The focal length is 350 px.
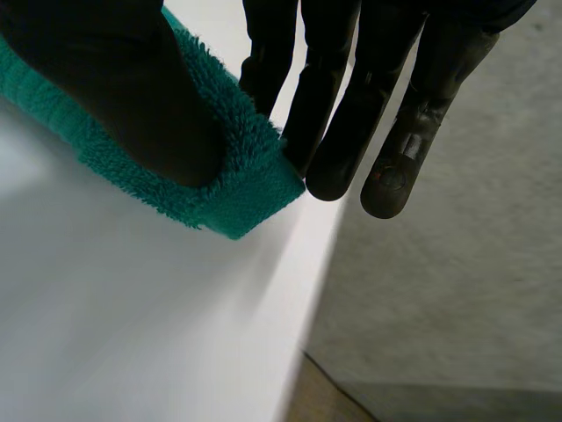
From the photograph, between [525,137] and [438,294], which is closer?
[525,137]

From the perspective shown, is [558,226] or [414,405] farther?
[414,405]

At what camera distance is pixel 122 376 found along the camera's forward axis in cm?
13.4

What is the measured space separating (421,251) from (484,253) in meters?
0.126

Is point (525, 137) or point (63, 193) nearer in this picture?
point (63, 193)

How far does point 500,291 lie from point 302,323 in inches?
29.34

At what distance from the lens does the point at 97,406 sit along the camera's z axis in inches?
4.88

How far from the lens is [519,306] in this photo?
30.68 inches

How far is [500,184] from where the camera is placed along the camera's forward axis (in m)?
0.640

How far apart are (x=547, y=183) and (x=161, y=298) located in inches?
27.84

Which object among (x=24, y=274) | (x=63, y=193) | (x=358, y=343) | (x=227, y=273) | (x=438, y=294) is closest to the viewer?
(x=24, y=274)

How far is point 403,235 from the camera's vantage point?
0.770 m

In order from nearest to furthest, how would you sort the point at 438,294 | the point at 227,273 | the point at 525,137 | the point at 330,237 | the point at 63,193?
the point at 63,193 → the point at 227,273 → the point at 330,237 → the point at 525,137 → the point at 438,294

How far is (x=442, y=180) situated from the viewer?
67.1 centimetres

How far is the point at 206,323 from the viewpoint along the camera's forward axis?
17.0 centimetres

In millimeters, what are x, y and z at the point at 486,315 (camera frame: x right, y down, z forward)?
(500, 257, 825)

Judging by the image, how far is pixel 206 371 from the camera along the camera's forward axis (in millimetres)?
160

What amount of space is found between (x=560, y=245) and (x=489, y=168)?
22.4cm

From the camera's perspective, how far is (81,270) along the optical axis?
139 mm

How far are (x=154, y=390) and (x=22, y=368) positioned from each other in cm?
4.8

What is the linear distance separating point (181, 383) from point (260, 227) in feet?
0.343

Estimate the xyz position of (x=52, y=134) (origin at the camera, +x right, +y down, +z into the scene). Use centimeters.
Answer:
(-9.8, -3.2, 14.9)

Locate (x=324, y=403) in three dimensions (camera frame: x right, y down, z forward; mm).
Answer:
(154, 646, 1141)
